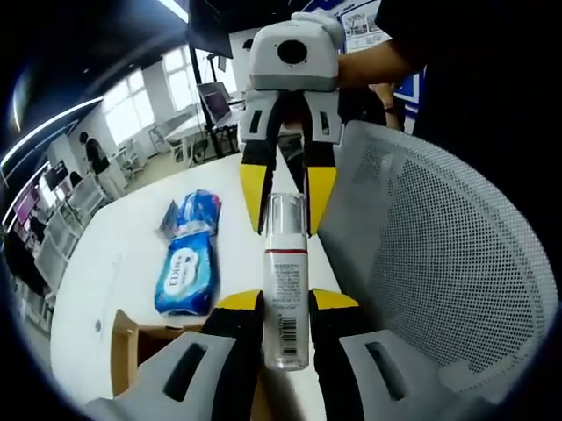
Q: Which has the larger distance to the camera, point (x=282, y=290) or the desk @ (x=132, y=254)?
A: the desk @ (x=132, y=254)
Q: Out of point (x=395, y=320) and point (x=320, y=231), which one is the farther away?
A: point (x=320, y=231)
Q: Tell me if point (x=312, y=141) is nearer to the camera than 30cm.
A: yes
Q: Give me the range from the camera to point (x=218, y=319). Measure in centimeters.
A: 7.0cm
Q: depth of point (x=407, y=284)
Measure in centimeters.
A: 17.0cm
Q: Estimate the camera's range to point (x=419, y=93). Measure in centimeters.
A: 102.6cm
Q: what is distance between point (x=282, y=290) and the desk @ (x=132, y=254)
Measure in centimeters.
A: 52.9cm
